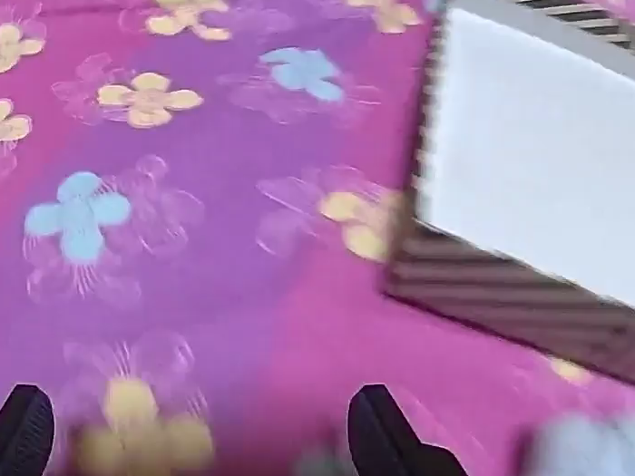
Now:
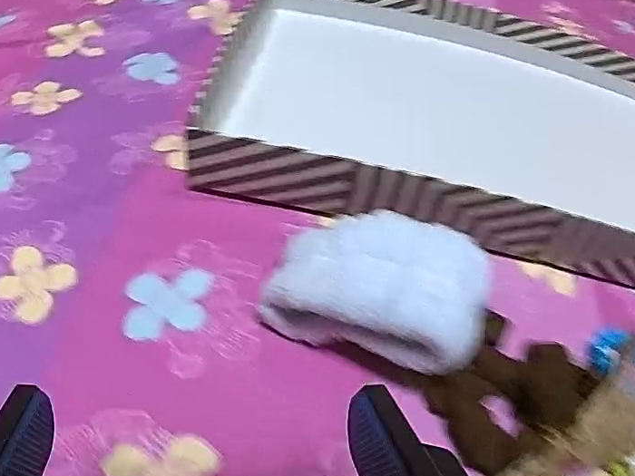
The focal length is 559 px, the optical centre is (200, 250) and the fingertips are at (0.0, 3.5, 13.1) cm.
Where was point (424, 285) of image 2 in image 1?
out of view
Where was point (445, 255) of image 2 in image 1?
out of view
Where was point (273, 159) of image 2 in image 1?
[533, 290]
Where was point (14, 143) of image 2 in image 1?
[105, 175]
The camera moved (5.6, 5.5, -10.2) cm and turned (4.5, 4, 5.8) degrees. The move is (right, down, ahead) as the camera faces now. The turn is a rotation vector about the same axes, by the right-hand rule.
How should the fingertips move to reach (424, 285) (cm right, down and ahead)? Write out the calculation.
Same point in image 1: out of view, so can't triangulate
Depth: about 17.9 cm
Right of the camera: about 7.6 cm
Down from the camera: about 1.2 cm
Offset = (right, down, depth) - fingertips = (7.6, 1.2, 17.9) - (0.0, 3.5, 13.1) = (7.6, -2.3, 4.8) cm
Between the fingers? no
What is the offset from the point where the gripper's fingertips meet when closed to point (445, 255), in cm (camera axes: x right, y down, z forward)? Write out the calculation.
Same point in image 1: out of view, so can't triangulate
Depth: about 18.5 cm
Right of the camera: about 8.7 cm
Down from the camera: about 0.2 cm
Offset = (right, down, depth) - fingertips = (8.7, 0.2, 18.5) - (0.0, 3.5, 13.1) = (8.7, -3.3, 5.4) cm
Between the fingers? no
